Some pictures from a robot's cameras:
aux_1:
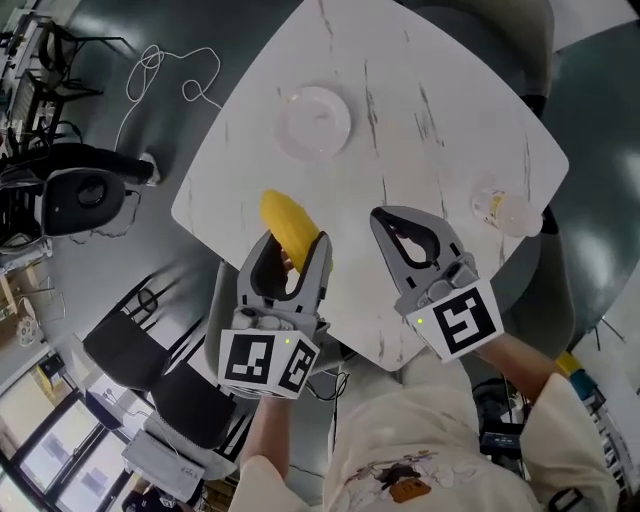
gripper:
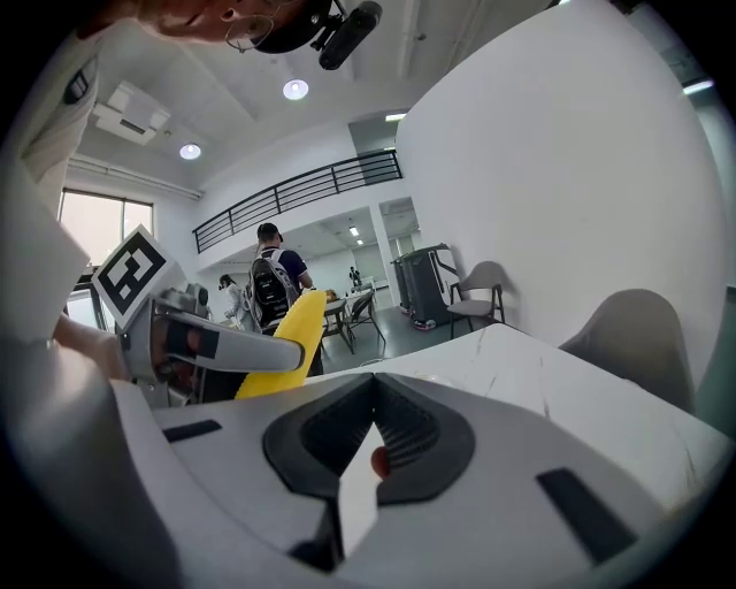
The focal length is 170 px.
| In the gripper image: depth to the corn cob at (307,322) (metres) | 0.16 |
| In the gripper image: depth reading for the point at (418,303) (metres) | 2.28 |
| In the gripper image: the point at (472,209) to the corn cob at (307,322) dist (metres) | 2.11 |
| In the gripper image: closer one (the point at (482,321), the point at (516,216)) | point at (516,216) |
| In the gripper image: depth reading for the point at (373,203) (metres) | 3.58 |
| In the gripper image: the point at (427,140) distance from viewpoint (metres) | 1.96 |
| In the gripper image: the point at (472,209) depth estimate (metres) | 1.66 |
